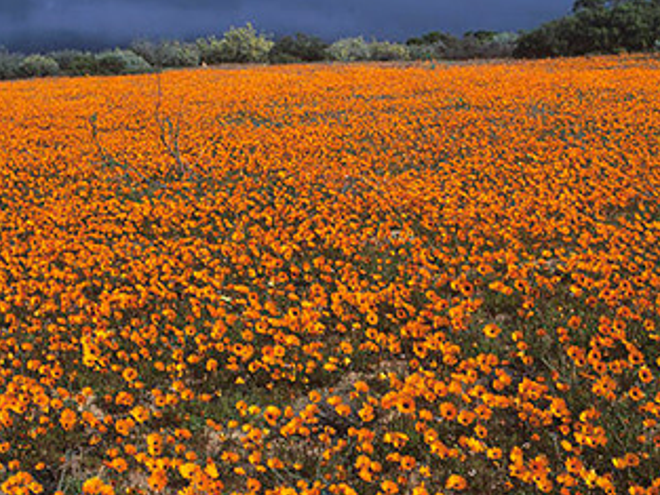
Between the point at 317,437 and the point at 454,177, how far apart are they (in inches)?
305

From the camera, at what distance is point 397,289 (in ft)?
24.2

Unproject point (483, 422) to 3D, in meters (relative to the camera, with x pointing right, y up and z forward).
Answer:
(1.20, -1.37, 5.15)

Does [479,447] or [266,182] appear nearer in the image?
[479,447]

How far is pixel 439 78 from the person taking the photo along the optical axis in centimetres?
3146

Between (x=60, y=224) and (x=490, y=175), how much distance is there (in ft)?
23.4

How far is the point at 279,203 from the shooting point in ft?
38.1

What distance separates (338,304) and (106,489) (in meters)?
3.27

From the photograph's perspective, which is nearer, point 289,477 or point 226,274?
point 289,477

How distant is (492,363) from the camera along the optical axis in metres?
5.55

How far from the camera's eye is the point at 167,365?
6.70 meters

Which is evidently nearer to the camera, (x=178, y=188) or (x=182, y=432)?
(x=182, y=432)

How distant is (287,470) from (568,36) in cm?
4768

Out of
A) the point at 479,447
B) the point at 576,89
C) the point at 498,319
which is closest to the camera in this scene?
the point at 479,447

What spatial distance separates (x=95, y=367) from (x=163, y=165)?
374 inches

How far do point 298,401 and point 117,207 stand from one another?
23.8ft

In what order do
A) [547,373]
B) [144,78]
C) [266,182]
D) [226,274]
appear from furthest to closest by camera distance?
[144,78]
[266,182]
[226,274]
[547,373]

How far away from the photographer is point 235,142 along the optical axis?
1800 cm

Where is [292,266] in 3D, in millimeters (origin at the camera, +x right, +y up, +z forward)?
(-433, -243, 8694)

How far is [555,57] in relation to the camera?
1712 inches

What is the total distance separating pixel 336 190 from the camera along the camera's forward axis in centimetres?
1229

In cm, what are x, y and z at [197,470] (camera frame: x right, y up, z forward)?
(-82, -142, 445)

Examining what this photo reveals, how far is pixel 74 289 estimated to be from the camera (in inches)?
327
